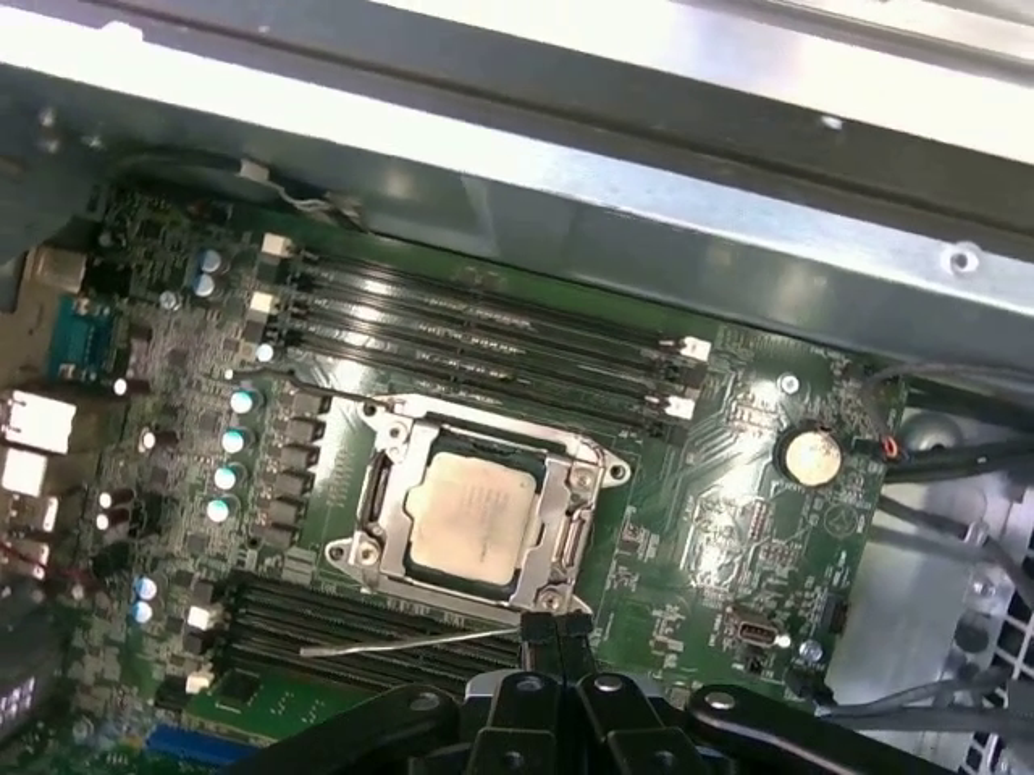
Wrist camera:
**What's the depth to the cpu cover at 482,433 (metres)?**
0.233 m.

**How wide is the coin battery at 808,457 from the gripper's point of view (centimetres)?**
2.4 cm.

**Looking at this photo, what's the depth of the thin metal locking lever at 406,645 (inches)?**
9.4 in.

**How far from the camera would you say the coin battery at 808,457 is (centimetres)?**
22.8 cm.

